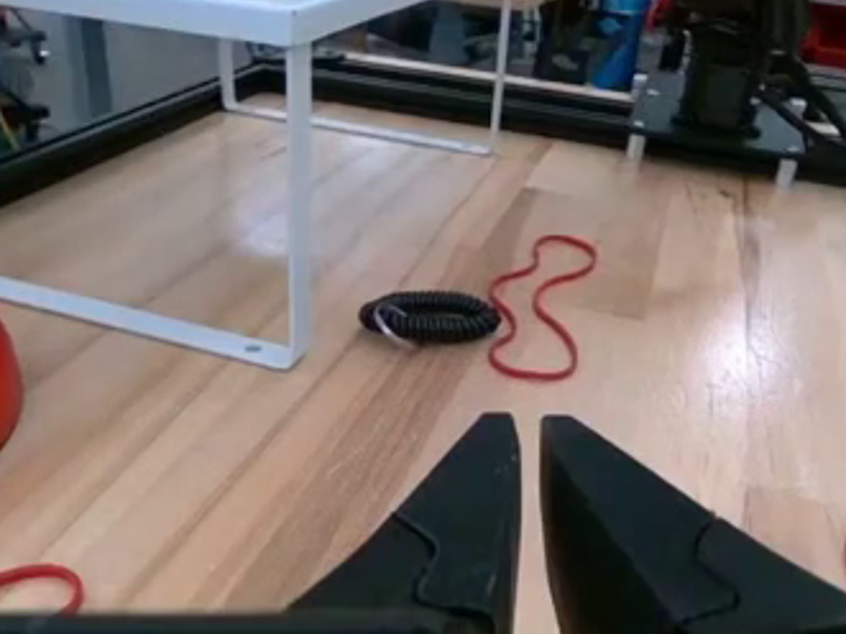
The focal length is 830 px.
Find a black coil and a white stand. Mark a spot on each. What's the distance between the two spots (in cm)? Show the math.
Black coil: at (435, 318), depth ~ 35.3 cm
White stand: at (277, 1), depth ~ 26.9 cm
Difference in the image plane ~ 11.5 cm
Depth difference = 35.3 - 26.9 = 8.4 cm
Total distance = sqrt(difference in the image plane**2 + depth difference**2) = sqrt(11.5**2 + 8.4**2) = 14.2 cm
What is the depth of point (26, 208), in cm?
44.3
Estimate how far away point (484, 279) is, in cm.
41.1
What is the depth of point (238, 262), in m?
0.41
